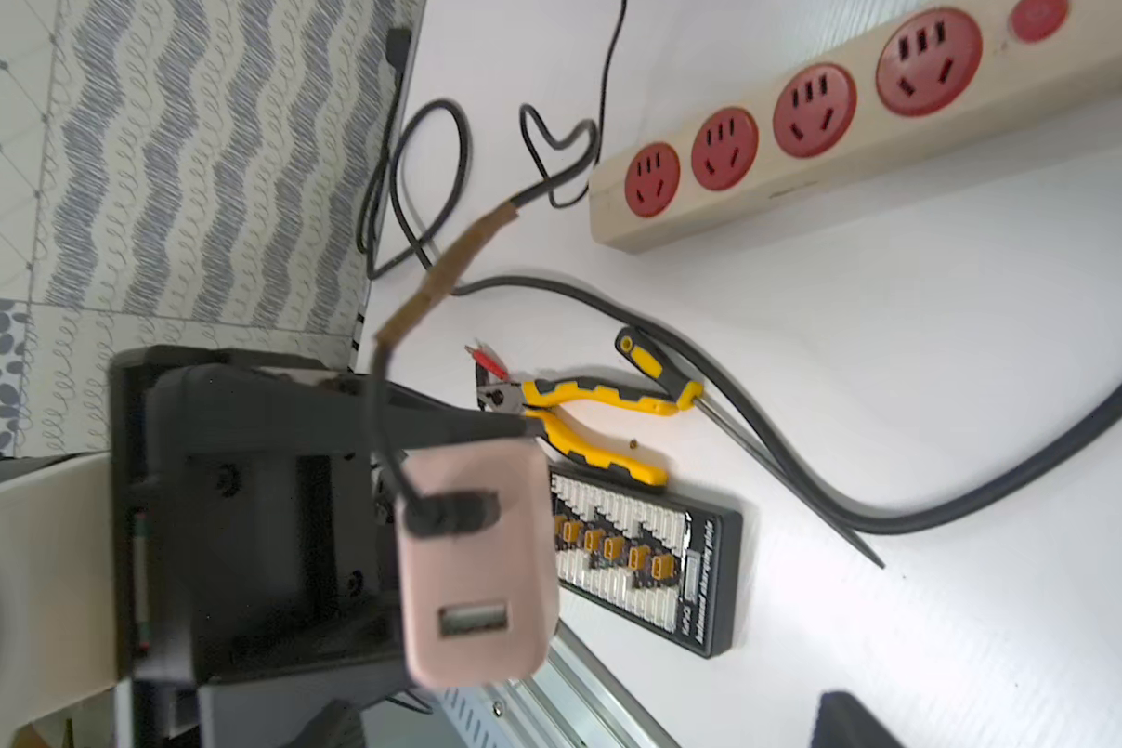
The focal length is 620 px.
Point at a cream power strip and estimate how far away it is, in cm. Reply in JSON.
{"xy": [1048, 34], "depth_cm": 21.2}
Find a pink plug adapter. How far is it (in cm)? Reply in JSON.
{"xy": [477, 581], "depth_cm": 11.2}
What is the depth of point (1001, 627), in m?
0.234
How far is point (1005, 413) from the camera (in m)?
0.238
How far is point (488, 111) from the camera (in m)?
0.501
